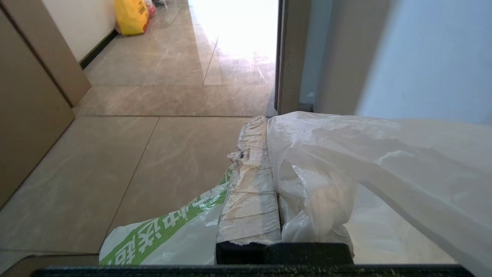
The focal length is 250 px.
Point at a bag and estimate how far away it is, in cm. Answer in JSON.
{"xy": [132, 12], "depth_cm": 169.4}
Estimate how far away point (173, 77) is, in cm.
138.4
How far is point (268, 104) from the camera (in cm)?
118.2
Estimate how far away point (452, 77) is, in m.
0.29
